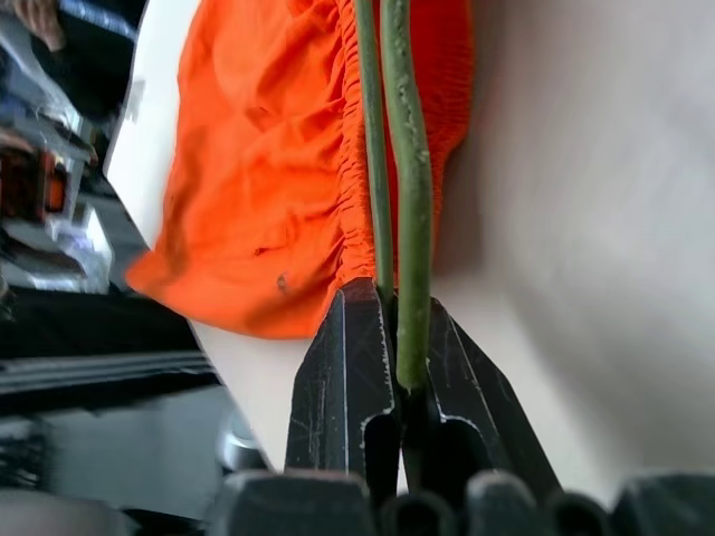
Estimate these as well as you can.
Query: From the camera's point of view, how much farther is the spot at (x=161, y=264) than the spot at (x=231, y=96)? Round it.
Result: 0.07 metres
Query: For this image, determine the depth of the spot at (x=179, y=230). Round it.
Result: 0.33 metres
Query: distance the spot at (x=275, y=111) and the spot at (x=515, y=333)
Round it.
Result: 0.16 metres
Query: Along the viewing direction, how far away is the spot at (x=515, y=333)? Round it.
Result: 0.12 metres
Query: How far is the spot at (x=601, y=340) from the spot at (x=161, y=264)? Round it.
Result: 0.32 metres
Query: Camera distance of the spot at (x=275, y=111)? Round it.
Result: 0.22 metres
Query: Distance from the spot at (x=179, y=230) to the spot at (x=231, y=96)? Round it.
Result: 0.11 metres
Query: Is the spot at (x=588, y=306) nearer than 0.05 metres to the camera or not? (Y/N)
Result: N
